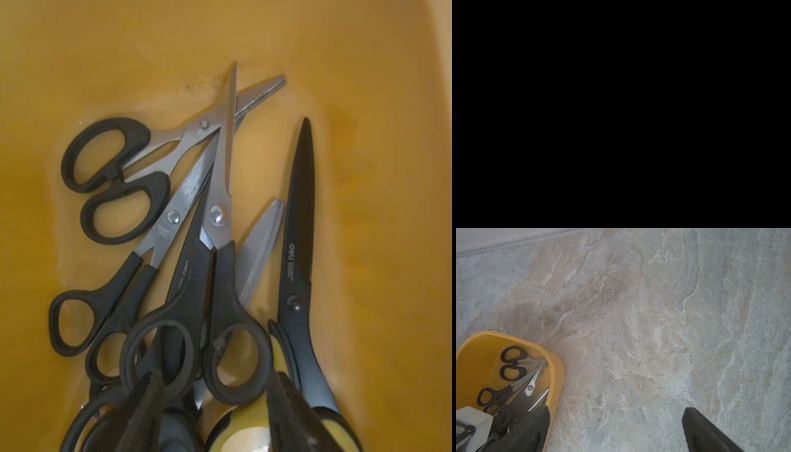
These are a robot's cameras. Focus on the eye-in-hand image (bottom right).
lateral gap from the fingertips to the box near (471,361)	Left: 24.2 cm
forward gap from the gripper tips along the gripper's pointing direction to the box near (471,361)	12.8 cm
